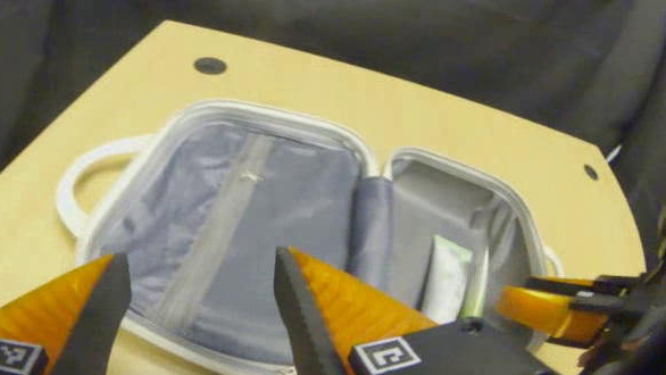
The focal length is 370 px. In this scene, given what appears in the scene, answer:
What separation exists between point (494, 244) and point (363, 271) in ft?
0.73

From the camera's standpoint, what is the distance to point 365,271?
0.33 m

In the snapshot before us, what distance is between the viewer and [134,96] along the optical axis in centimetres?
45.6

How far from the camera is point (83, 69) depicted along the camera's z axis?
91.2 centimetres

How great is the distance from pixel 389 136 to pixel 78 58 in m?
1.00

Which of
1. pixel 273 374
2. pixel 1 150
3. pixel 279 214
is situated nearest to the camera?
pixel 273 374

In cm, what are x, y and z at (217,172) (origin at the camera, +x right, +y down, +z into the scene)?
(-12.2, -1.7, 37.2)

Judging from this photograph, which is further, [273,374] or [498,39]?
[498,39]

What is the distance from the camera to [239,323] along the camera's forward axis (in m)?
0.28

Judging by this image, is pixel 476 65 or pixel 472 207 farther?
pixel 476 65

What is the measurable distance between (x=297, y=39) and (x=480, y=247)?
2.437 ft

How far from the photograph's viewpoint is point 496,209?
46.6 cm

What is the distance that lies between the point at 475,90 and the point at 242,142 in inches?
32.01

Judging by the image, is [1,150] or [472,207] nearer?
[472,207]

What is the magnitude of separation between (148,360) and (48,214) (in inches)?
8.08

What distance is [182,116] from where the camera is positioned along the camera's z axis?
0.37 meters

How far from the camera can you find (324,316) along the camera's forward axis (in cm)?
11.0

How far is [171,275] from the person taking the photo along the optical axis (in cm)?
29.0

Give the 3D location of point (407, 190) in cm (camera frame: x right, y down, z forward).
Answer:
(9.9, 0.8, 47.8)

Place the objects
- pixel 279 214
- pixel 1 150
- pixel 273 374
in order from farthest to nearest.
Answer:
pixel 1 150 → pixel 279 214 → pixel 273 374

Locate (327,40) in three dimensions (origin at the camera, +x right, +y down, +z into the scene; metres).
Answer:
(0.004, -0.429, 0.886)

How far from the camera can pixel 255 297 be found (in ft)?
1.00

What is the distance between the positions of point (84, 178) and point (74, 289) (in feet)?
1.00
